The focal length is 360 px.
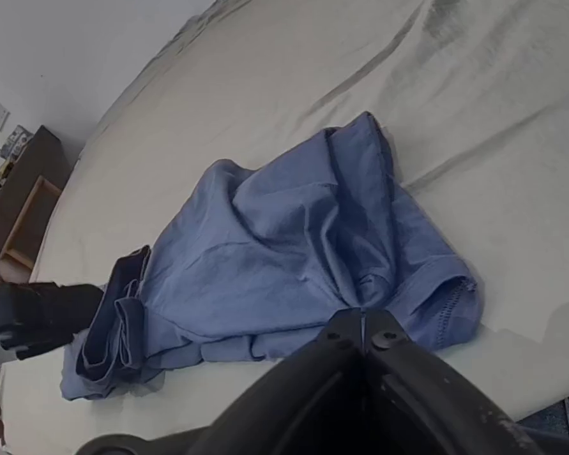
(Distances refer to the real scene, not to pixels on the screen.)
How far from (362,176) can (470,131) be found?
7.7cm

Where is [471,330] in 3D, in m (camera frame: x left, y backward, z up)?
(-0.083, -0.150, -0.051)

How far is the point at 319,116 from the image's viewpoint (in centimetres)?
32.6

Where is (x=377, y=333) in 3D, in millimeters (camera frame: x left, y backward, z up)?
(-24, -93, -29)

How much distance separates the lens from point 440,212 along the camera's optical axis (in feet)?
0.639

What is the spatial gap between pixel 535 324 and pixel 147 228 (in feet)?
1.485

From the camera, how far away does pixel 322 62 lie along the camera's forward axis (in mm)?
377

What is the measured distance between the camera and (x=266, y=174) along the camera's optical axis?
0.246 meters

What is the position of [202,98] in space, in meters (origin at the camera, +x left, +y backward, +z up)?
(0.151, -0.604, 0.217)

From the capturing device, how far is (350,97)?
30.7cm

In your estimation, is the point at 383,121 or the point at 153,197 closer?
the point at 383,121

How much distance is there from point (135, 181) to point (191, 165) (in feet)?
0.690

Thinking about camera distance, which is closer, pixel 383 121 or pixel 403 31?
pixel 383 121

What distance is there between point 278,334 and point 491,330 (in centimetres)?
12.4

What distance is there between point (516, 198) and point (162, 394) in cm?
31.2

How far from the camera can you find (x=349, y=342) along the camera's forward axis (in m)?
0.092

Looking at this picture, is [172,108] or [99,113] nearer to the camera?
[172,108]

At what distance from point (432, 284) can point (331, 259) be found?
0.176 ft

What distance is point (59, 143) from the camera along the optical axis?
1.739m

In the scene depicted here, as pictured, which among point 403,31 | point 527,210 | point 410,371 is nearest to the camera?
point 410,371

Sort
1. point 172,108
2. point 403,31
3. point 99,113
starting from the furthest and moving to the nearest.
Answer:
point 99,113 > point 172,108 > point 403,31

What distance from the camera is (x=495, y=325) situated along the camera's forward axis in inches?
5.81

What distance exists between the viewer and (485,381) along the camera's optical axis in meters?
0.139
